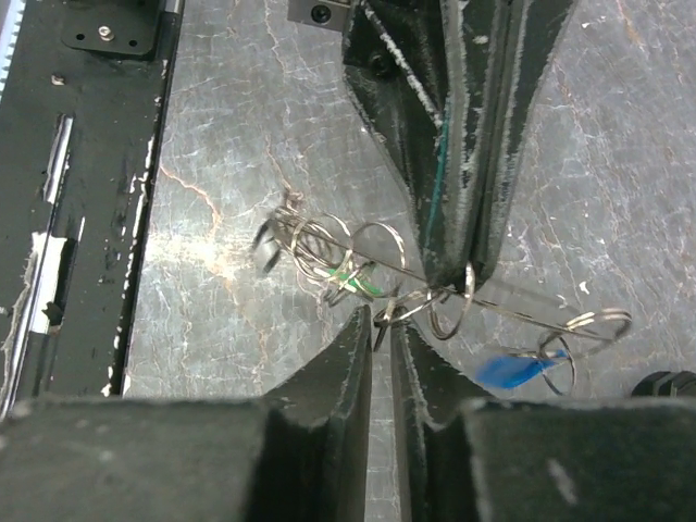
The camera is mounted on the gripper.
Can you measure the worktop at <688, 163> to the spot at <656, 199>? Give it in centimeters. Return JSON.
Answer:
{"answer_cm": 5.5}
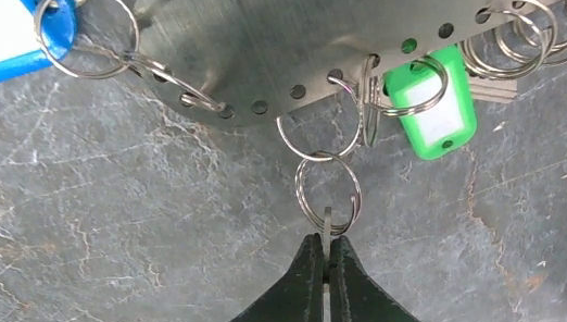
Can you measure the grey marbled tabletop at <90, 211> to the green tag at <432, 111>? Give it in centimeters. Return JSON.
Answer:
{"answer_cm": 10.0}
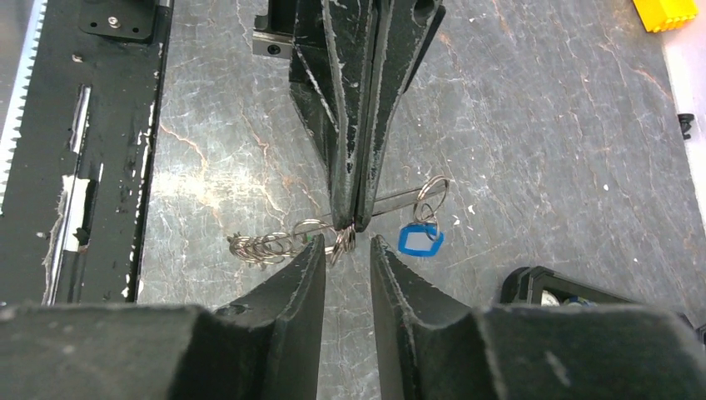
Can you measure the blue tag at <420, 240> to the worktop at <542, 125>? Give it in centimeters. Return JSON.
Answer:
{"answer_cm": 23.8}
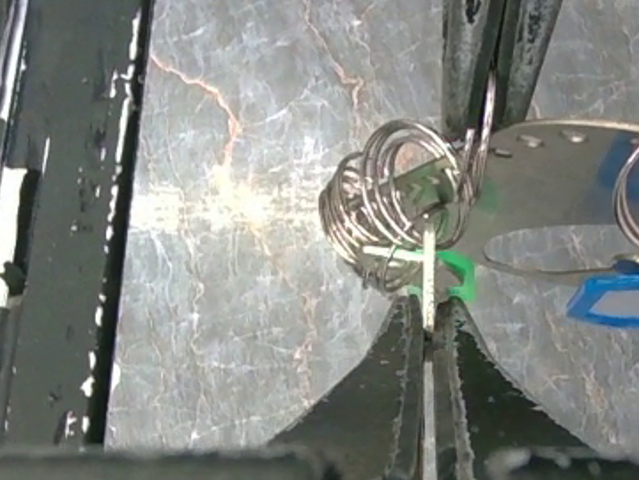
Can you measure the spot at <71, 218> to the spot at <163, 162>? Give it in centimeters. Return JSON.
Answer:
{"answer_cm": 5.3}
